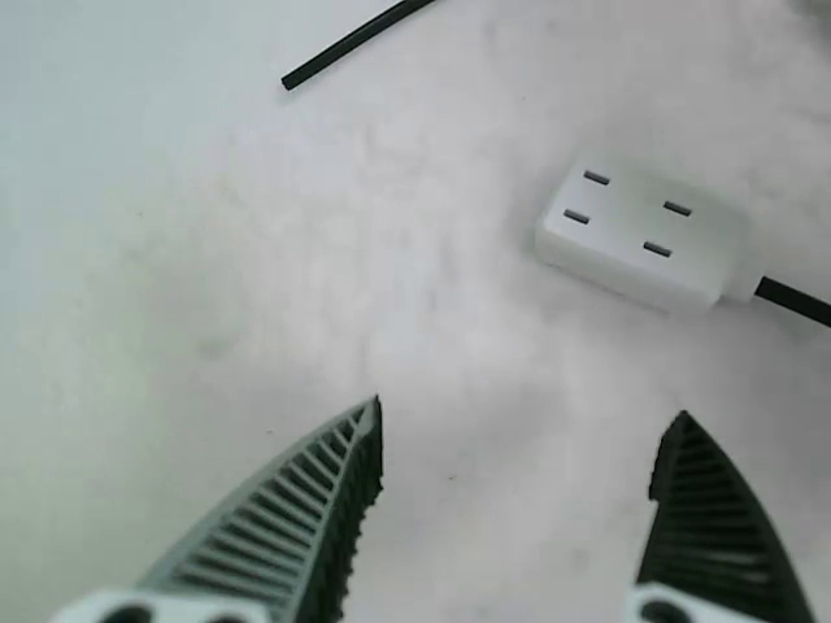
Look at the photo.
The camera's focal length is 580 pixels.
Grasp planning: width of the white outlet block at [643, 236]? ~1.4 inches
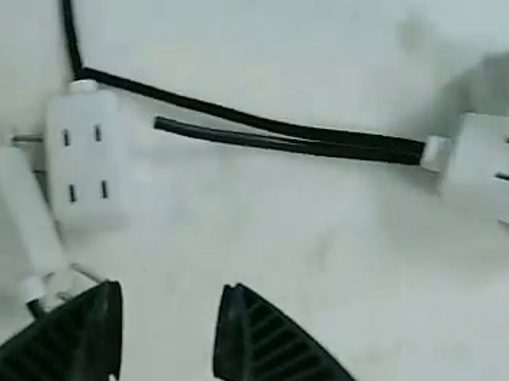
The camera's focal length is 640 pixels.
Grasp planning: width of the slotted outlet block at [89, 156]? ~1.1 inches
